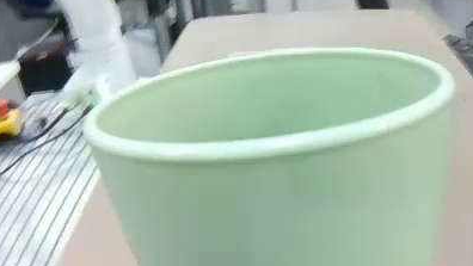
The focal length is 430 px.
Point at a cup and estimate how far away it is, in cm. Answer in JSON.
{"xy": [272, 179], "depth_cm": 6.1}
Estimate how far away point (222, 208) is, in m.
0.07
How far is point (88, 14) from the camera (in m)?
0.81
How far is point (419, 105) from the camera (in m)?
0.07
